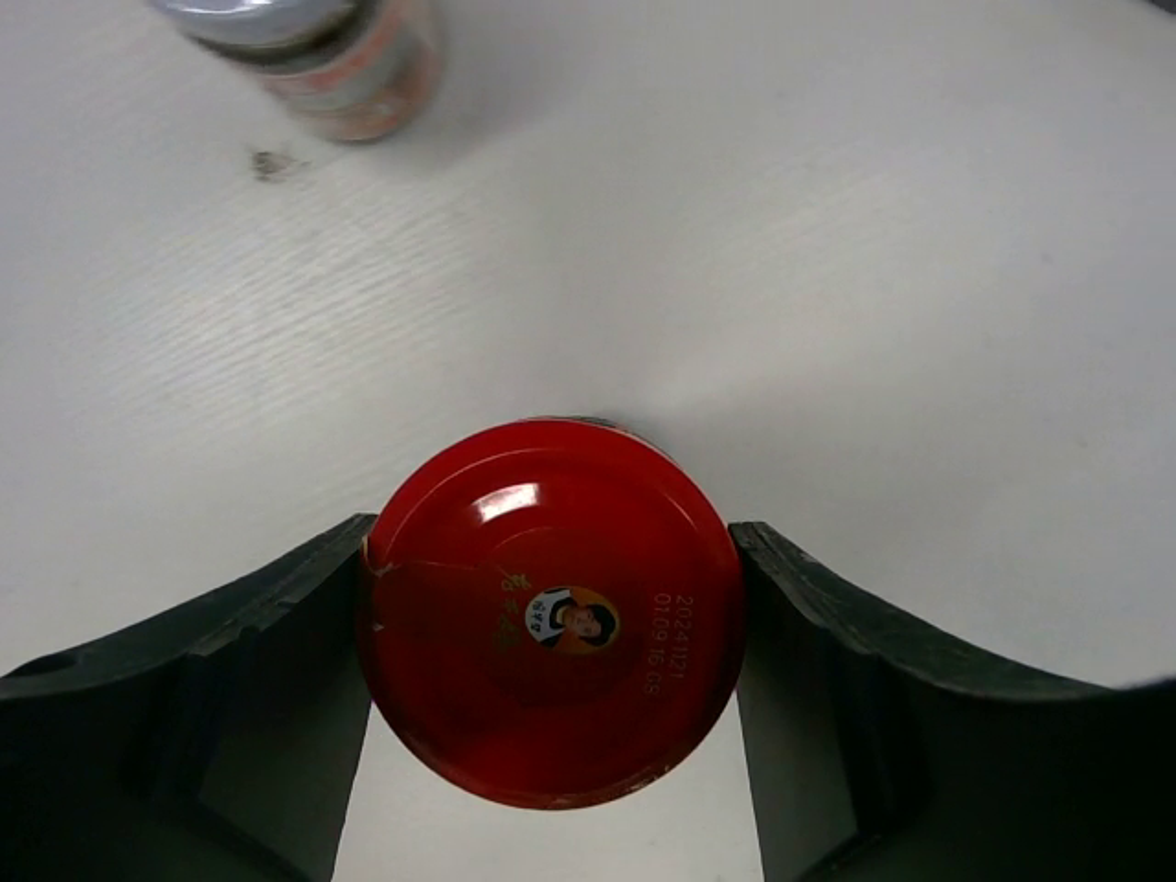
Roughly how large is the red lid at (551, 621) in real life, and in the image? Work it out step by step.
Actual size ≈ 6.6 cm
Opposite edges: (551, 419), (551, 807)
Size in pixels = 807 - 419 = 388 px
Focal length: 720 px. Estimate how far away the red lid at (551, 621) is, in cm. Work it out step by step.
Depth = focal length * actual size / size in pixels = 720 * 6.6 / 388 = 12.2 cm
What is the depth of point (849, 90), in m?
0.241
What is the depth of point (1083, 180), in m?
0.247
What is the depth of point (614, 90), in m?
0.240
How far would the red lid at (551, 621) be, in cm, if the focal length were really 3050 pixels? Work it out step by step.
Depth = focal length * actual size / size in pixels = 3050 * 6.6 / 388 = 51.9 cm
